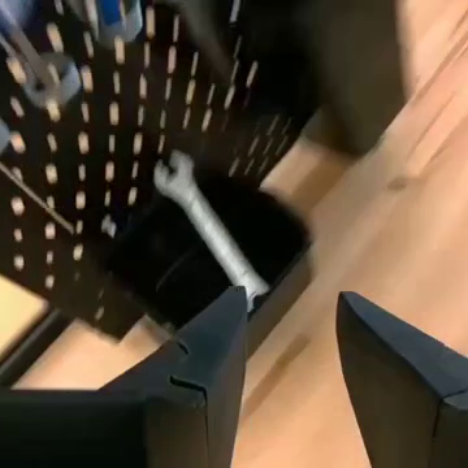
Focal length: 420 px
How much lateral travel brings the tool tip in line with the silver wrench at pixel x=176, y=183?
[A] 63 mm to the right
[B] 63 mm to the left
B

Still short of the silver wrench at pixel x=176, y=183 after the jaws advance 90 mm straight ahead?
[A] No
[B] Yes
B

